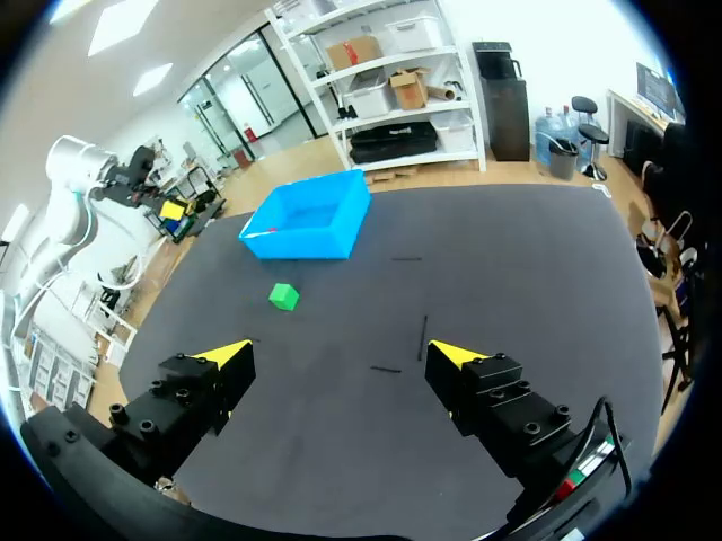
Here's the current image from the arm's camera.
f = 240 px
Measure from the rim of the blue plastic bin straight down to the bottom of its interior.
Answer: 71 millimeters
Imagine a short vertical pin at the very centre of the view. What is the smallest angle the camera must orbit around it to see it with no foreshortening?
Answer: 47 deg
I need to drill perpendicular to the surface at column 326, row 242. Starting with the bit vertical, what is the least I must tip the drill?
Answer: 86 deg
